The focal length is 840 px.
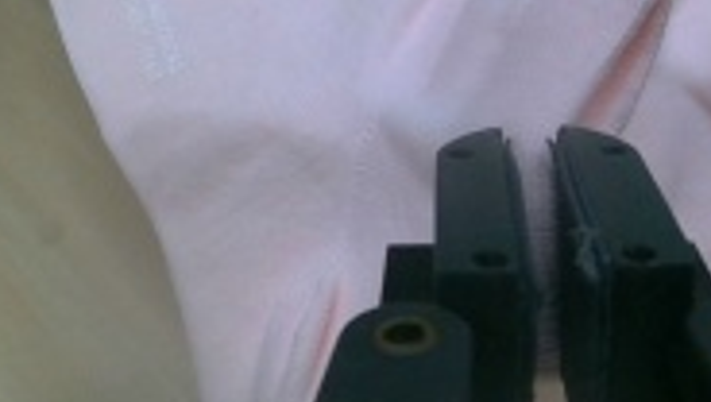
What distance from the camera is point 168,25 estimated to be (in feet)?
0.550

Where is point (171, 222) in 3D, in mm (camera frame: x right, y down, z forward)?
(-29, 3, 140)

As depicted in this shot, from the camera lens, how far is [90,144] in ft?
0.680

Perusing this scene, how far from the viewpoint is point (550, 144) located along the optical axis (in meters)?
0.103

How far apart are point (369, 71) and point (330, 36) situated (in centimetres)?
1.6

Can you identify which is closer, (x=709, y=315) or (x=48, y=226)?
(x=709, y=315)

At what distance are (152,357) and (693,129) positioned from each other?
0.122 m

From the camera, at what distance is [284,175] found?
0.441 feet

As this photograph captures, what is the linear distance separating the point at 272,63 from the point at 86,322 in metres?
0.068

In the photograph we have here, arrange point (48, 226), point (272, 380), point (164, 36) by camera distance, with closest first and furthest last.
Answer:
point (272, 380) → point (164, 36) → point (48, 226)

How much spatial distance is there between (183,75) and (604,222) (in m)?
0.097

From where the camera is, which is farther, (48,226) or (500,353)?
(48,226)

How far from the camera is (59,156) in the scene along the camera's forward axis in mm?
207

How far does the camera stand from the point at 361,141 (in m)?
0.130

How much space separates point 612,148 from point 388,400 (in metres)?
0.047

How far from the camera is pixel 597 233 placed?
79mm

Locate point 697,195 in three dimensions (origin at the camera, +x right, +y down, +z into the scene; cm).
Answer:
(7.1, -0.1, 16.8)

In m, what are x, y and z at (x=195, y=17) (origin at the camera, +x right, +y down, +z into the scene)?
(-0.031, -0.036, 0.168)

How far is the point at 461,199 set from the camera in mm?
86

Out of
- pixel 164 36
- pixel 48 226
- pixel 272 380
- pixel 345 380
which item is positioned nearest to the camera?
pixel 345 380

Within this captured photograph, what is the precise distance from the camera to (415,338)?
0.071m

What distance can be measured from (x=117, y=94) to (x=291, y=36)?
33mm

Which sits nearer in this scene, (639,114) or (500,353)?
(500,353)
